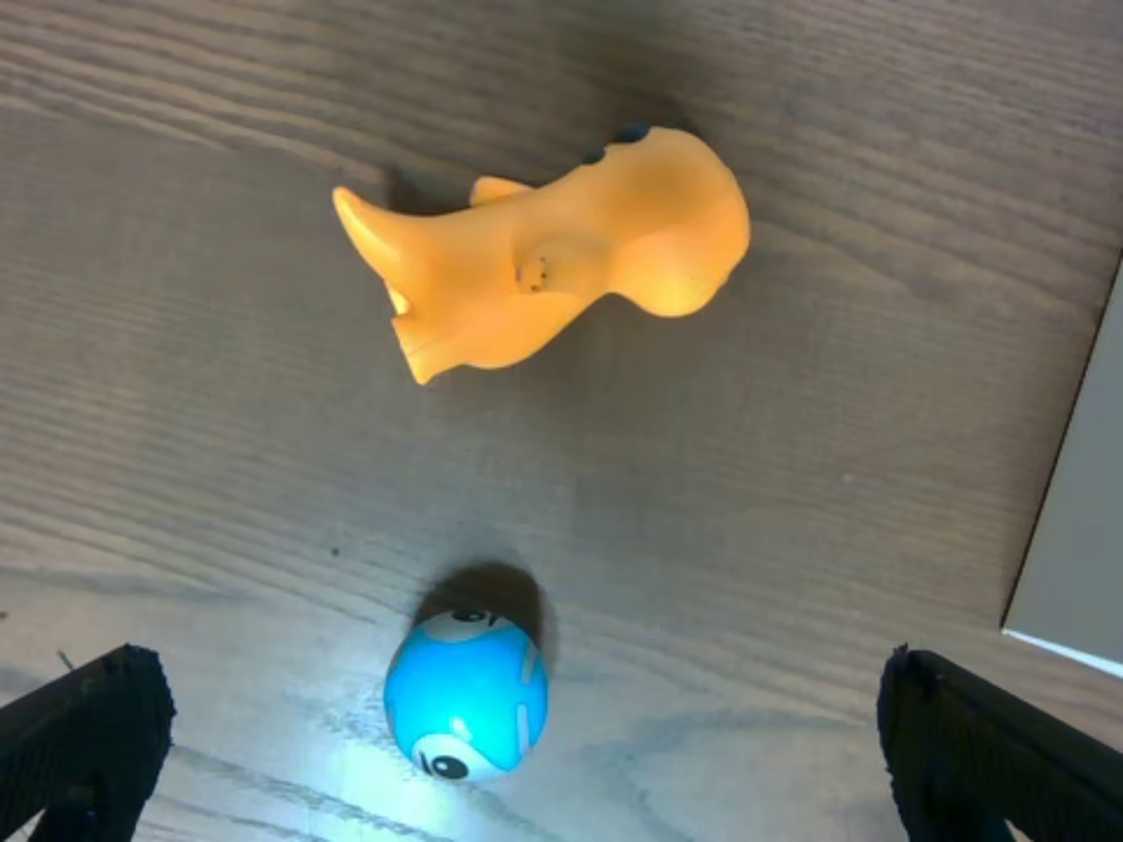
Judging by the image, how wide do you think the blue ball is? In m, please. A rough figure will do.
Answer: 0.06 m
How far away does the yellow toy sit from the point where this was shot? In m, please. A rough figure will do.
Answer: 0.26 m
